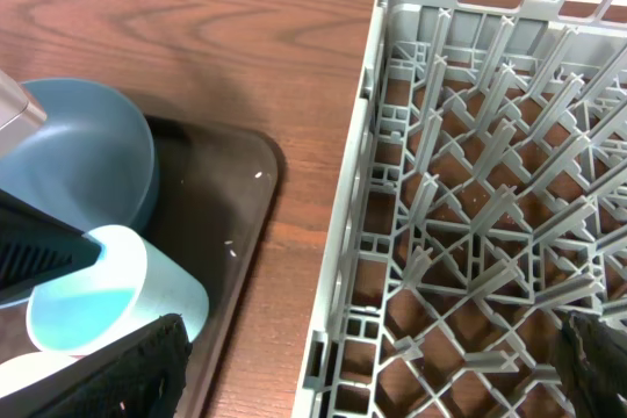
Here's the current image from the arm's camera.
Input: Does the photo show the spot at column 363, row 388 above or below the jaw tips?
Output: below
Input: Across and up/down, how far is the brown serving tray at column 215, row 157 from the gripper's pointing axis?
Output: left: 0.145 meters, down: 0.035 meters
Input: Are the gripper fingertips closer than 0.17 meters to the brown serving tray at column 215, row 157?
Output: nope
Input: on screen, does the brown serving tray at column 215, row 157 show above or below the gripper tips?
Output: above
